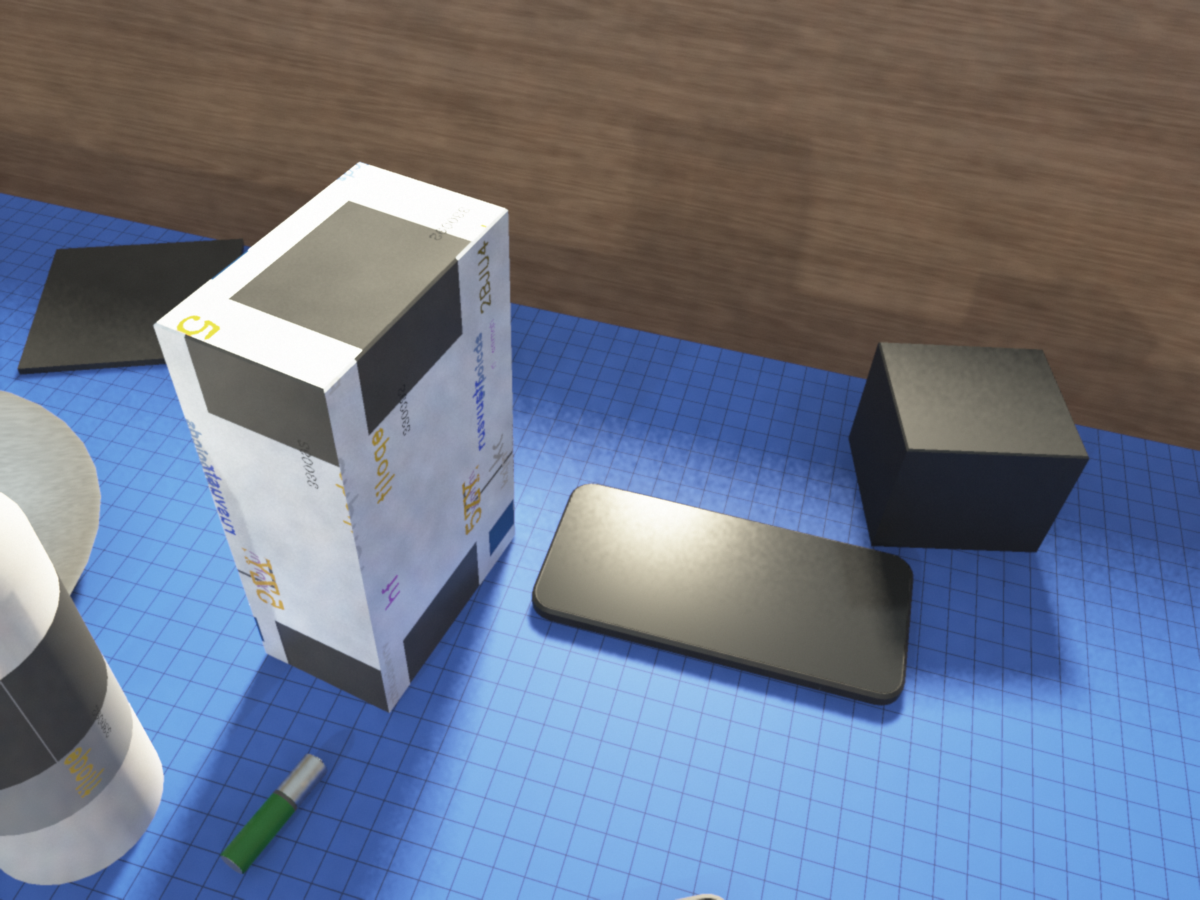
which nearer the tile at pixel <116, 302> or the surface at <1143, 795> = The surface at <1143, 795>.
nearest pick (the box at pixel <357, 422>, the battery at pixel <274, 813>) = The box.
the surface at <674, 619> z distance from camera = 428 mm.
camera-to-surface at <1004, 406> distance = 445 mm.
